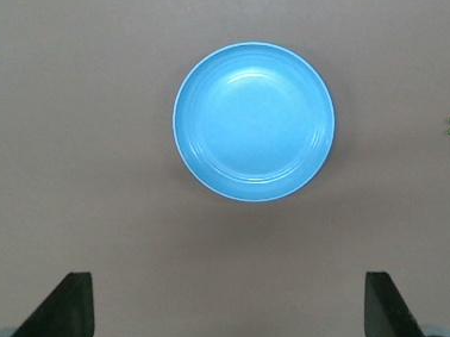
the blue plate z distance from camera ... 58.3 centimeters
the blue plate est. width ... 19.8 centimeters
